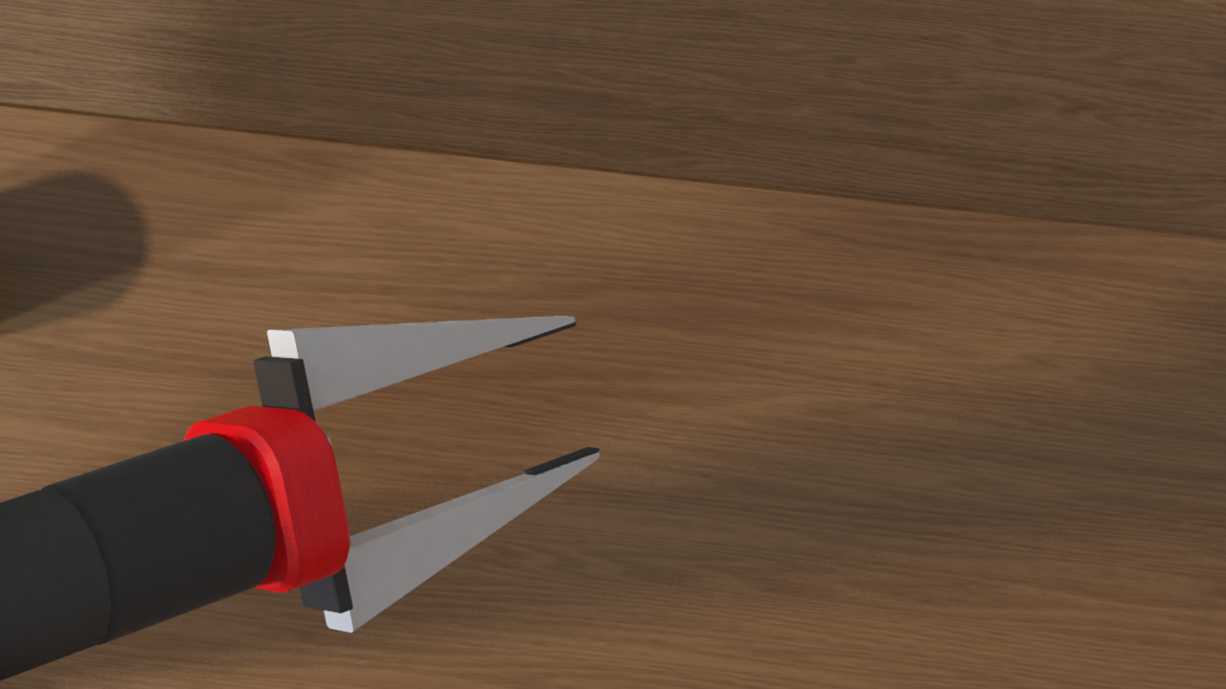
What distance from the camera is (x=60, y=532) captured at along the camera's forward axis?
2.838 ft

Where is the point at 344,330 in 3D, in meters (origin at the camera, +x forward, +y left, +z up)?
(0.945, 0.090, 0.005)

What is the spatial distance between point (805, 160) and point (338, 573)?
119.8 cm

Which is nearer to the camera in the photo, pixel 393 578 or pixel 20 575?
pixel 20 575

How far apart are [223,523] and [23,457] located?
510mm

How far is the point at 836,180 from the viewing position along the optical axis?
6.880ft

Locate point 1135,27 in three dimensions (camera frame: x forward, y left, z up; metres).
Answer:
(2.099, -0.390, 0.237)

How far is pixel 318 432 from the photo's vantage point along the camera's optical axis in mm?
917

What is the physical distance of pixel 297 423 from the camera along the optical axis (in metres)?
0.917

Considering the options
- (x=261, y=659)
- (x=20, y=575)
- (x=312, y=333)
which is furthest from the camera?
(x=261, y=659)

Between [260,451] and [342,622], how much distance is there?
3.17 inches

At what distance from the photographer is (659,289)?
1379 mm

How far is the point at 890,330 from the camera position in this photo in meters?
1.379

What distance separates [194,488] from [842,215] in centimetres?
55.6

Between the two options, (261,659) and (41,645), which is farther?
(261,659)

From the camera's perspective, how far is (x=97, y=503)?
876 mm

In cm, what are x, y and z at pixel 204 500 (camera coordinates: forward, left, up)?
(89.3, 13.0, -4.9)

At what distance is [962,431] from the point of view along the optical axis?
1.378 metres

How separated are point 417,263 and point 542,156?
726 millimetres

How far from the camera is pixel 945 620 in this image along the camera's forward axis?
4.515 feet

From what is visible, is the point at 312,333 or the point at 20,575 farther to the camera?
the point at 312,333

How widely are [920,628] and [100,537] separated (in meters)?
0.598

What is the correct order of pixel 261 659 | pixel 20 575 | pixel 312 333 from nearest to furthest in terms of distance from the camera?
pixel 20 575 → pixel 312 333 → pixel 261 659
